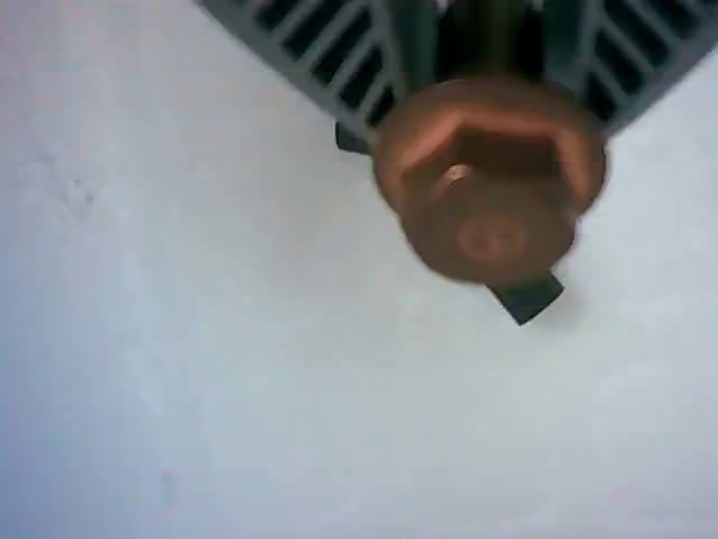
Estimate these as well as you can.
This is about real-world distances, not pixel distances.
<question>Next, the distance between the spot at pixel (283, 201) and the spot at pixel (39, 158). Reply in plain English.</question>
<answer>Best guess: 0.144 m.</answer>
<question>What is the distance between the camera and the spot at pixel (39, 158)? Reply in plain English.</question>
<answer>Roughly 0.302 m from the viewpoint.</answer>
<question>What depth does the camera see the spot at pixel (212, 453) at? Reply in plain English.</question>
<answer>Depth: 0.300 m.</answer>
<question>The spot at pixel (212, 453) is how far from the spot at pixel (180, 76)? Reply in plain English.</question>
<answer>My estimate is 0.230 m.</answer>
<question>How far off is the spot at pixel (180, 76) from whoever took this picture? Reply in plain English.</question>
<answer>0.320 m, roughly.</answer>
